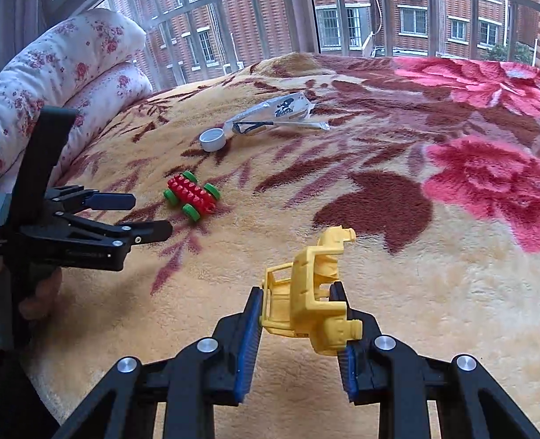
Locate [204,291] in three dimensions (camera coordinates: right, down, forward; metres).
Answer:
(-0.049, 0.053, 0.194)

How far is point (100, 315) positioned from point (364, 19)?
74.3 cm

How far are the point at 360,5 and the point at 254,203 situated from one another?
1.932 feet

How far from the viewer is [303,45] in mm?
502

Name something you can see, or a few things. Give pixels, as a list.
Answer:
- yellow plastic toy truck [317, 297]

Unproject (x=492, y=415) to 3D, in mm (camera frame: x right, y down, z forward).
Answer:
(57, 52, 38)

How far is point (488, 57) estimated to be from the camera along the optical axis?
0.415 metres

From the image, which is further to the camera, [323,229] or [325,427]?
[323,229]

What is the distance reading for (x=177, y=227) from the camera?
27.0cm

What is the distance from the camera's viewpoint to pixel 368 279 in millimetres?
182

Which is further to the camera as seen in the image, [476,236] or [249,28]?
[249,28]

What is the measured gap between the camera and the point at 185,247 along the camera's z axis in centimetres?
24.5

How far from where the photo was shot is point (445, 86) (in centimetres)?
35.0

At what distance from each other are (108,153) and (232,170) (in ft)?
0.898

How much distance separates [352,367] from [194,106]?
1.702 feet

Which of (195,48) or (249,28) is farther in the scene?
(195,48)

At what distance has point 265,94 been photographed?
43.1 cm

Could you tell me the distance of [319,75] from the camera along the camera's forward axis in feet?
1.501
